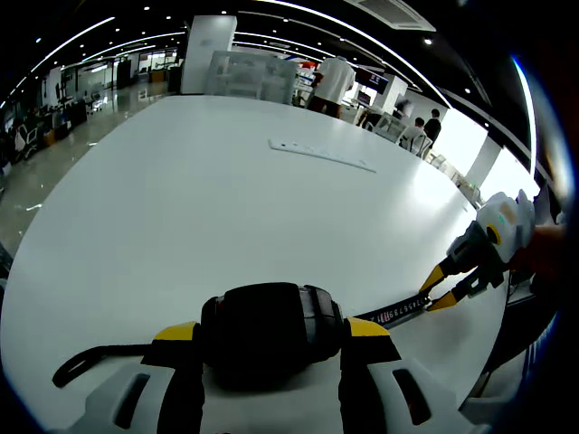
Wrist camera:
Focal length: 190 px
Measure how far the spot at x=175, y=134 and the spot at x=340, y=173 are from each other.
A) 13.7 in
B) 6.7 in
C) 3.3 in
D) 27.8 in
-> A
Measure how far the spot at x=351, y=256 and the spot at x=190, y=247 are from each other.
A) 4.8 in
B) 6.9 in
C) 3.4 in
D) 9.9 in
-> B
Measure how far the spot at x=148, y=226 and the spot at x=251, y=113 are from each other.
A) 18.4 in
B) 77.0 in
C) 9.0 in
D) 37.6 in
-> A
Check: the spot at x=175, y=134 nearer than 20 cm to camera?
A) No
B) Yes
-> A
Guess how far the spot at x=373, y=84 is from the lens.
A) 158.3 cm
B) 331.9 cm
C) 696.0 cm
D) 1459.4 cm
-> B
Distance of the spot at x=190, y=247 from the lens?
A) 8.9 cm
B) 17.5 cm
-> B
